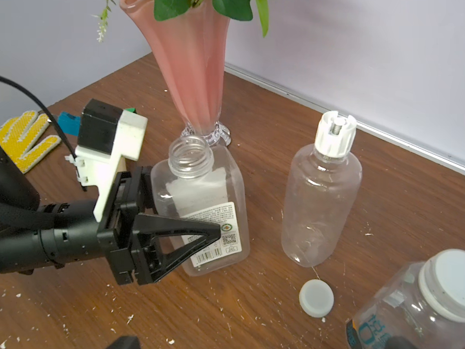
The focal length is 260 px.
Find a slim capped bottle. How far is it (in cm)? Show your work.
Location: (322, 199)
Endpoints: (287, 180), (355, 198)
Span in pixels = √((355 − 287)² + (198 − 180)²) = 70 px
Real span ≈ 7.1 cm
Depth = focal length × real span ÷ span in pixels = 260 × 7.1 ÷ 70 = 26.4 cm
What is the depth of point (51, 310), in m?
0.32
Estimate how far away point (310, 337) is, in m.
0.30
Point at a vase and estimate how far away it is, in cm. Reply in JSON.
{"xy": [190, 69], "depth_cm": 35.0}
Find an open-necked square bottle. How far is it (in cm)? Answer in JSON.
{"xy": [203, 191], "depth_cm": 25.4}
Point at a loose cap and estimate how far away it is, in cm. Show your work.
Location: (316, 296)
Endpoints: (304, 311), (329, 285)
Span in pixels = √((329 − 304)² + (311 − 285)²) = 36 px
Real span ≈ 4.4 cm
Depth = focal length × real span ÷ span in pixels = 260 × 4.4 ÷ 36 = 31.8 cm
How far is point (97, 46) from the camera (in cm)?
63.0
